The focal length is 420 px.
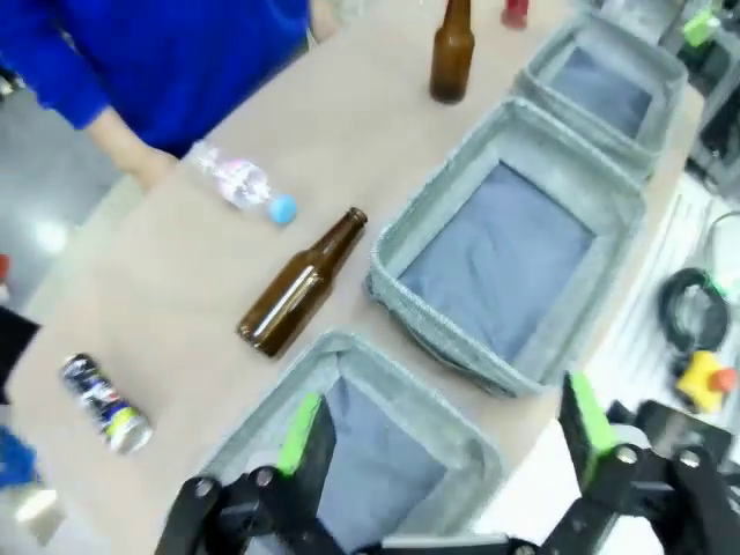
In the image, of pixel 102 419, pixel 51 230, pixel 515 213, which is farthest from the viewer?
pixel 51 230

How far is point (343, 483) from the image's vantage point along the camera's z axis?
40.6 cm

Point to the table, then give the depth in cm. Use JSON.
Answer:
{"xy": [174, 278], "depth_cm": 48.8}

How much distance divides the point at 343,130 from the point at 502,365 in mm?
378

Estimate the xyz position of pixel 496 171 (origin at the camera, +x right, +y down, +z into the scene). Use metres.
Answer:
(0.162, -0.144, 0.509)

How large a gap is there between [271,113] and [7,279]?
5.281 ft

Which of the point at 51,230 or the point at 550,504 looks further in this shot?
the point at 51,230

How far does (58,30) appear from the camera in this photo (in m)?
0.38

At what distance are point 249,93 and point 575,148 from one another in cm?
51.4

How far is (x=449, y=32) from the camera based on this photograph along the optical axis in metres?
0.44

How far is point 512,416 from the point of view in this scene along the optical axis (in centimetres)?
42.6

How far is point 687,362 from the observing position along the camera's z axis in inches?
21.46

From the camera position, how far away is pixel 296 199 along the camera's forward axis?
1.694 feet

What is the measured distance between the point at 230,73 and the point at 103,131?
218 mm

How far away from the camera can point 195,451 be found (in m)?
0.42

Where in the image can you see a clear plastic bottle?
(241,185)

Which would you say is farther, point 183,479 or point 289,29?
point 289,29

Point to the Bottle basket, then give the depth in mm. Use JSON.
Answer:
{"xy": [370, 444], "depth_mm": 419}

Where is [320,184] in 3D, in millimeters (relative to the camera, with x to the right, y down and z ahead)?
(-63, -126, 522)

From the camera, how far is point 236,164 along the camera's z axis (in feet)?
1.70
